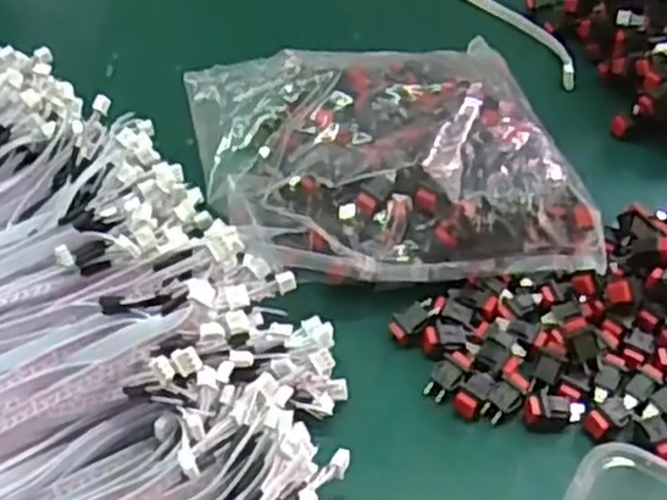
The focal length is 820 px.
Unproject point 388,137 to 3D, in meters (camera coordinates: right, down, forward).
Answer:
(0.028, -0.058, 0.418)

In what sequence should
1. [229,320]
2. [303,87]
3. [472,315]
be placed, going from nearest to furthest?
1. [229,320]
2. [472,315]
3. [303,87]

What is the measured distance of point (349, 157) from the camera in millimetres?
408

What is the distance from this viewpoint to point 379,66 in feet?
1.525

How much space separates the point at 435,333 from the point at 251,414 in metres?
0.104

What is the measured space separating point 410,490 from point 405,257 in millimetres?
114

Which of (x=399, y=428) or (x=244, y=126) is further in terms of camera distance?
(x=244, y=126)

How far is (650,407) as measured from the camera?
366mm

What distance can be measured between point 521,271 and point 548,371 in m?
0.056

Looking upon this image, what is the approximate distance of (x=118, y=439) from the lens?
352 mm

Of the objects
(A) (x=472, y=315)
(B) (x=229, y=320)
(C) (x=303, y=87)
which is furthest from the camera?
(C) (x=303, y=87)

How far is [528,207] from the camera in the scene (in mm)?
403

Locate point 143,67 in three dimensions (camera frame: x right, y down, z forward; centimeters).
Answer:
(-12.5, -12.0, 54.3)

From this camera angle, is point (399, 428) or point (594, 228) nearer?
point (399, 428)

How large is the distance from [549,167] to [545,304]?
7.0 centimetres

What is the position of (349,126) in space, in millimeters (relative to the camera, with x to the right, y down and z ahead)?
(8, -64, 425)

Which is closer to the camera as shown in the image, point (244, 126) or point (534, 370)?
point (534, 370)

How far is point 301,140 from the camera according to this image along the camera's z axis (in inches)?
16.68

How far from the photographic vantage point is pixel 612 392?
370mm

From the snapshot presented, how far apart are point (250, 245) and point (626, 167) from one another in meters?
0.238

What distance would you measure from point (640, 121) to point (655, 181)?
4.4 cm

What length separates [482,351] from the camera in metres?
0.383

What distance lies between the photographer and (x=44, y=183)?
1.379ft
